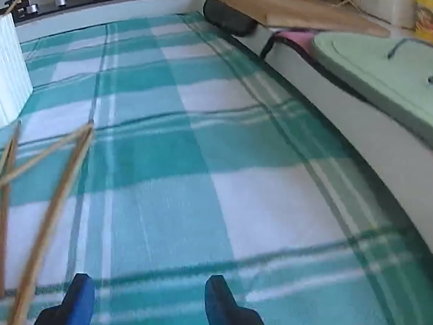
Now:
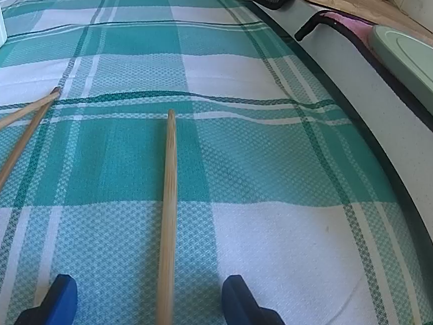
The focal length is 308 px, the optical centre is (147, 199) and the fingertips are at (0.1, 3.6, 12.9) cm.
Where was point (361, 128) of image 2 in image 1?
[316, 113]
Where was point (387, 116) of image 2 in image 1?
[329, 99]
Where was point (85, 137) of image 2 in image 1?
[118, 150]
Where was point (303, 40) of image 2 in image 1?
[266, 58]
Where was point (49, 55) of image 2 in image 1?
[73, 98]
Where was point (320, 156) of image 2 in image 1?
[285, 138]
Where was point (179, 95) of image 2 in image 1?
[179, 114]
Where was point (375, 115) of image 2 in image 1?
[322, 102]
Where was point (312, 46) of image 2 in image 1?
[273, 61]
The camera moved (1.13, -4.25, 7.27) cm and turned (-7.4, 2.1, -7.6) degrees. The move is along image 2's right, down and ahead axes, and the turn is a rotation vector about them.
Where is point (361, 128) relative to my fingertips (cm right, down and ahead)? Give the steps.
Match in image 1: (316, 113)
Lens distortion: too large to triangulate
Estimated depth ≈ 17.9 cm
Right of the camera ≈ 15.5 cm
Down from the camera ≈ -5.2 cm
Offset = (right, down, depth) - fingertips = (15.5, -5.2, 17.9) - (0.1, 3.6, 12.9) = (15.4, -8.8, 5.0) cm
Would closing now pinch that exact spot? no
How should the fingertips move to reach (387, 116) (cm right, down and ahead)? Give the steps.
Match in image 1: (329, 99)
Lens distortion: too large to triangulate
Estimated depth ≈ 14.3 cm
Right of the camera ≈ 15.0 cm
Down from the camera ≈ -5.2 cm
Offset = (right, down, depth) - fingertips = (15.0, -5.2, 14.3) - (0.1, 3.6, 12.9) = (14.9, -8.8, 1.4) cm
Would closing now pinch that exact spot? no
